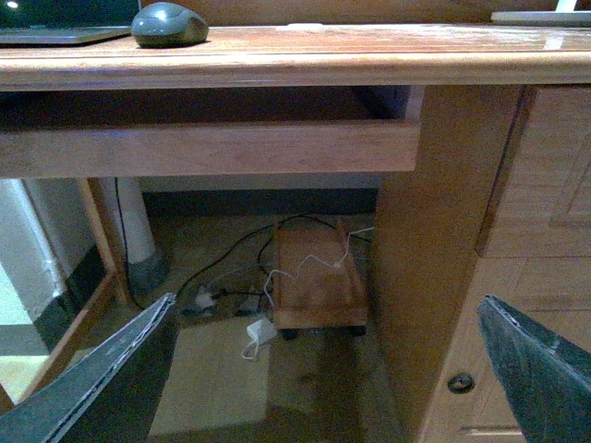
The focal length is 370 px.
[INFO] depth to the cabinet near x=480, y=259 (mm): 436
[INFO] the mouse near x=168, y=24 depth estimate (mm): 358
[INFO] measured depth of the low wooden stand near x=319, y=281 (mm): 1073
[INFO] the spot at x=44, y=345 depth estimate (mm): 915
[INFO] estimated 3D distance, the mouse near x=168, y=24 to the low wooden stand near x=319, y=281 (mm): 824
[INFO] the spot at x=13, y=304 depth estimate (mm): 854
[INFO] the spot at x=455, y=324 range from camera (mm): 500
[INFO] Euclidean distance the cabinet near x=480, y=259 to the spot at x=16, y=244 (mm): 959
